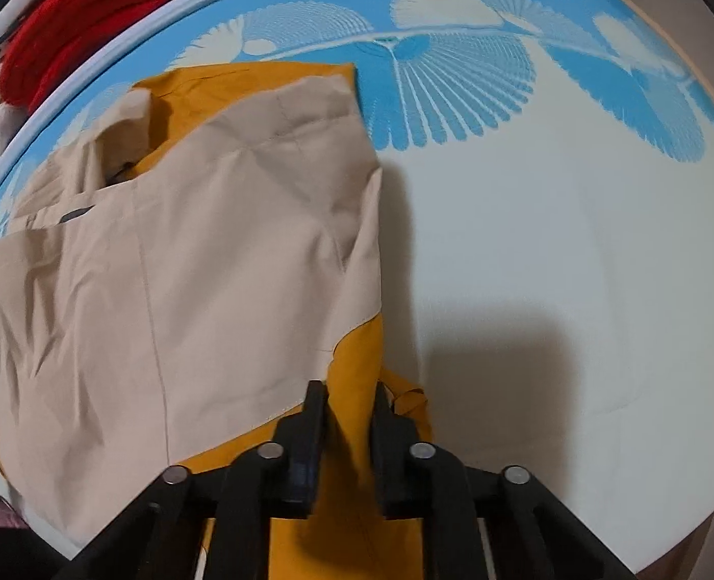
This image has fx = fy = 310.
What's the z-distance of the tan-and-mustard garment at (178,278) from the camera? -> 14.9 cm
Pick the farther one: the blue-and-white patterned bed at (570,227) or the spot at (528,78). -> the spot at (528,78)
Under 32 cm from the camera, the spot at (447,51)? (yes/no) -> yes
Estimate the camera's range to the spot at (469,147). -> 18.6 cm
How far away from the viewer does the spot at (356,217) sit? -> 16.2 cm
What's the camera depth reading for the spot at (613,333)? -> 14.7 cm
